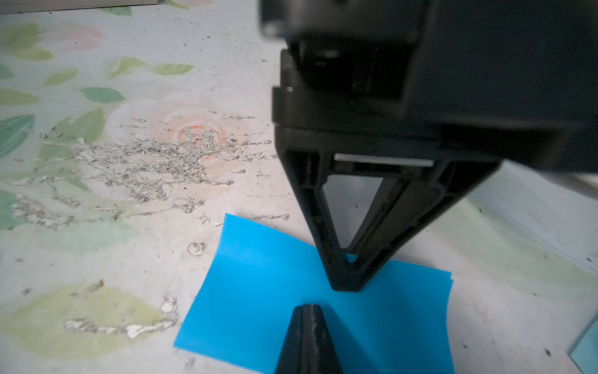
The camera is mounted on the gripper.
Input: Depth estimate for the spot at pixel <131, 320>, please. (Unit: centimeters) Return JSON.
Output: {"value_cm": 8.9}
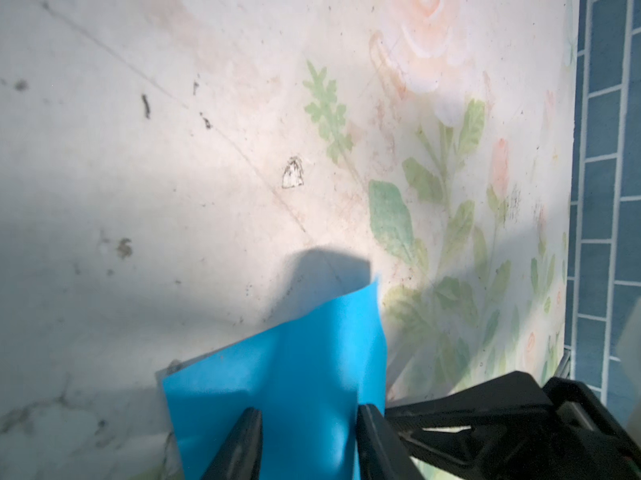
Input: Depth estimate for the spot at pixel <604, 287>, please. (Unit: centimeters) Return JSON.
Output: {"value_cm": 46.2}
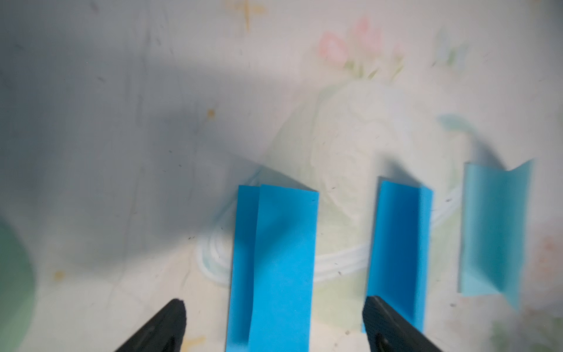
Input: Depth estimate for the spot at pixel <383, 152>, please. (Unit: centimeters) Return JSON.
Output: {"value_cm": 16.6}
